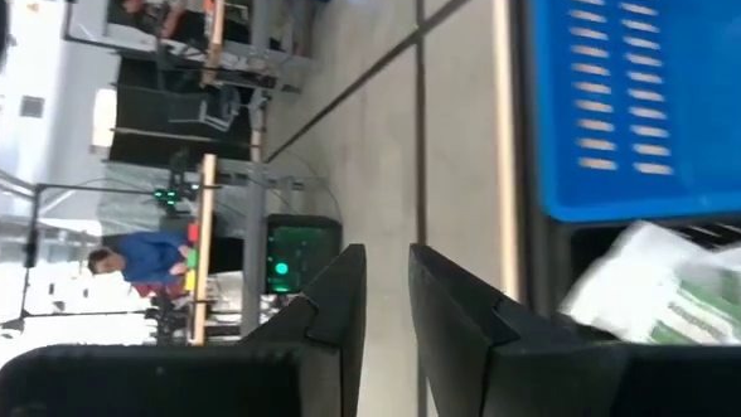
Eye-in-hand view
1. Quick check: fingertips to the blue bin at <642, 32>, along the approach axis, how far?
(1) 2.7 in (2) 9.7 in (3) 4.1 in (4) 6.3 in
1
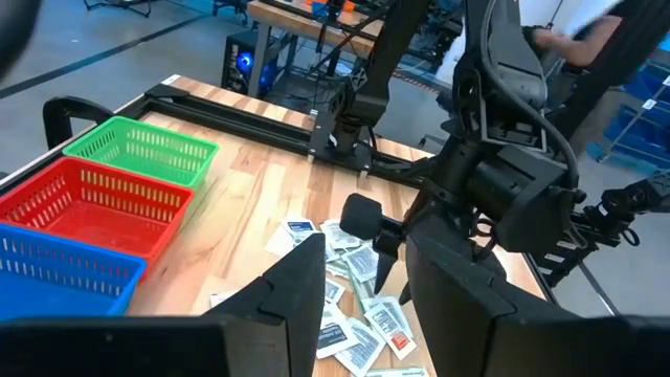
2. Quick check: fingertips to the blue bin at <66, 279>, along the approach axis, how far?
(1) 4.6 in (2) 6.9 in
2
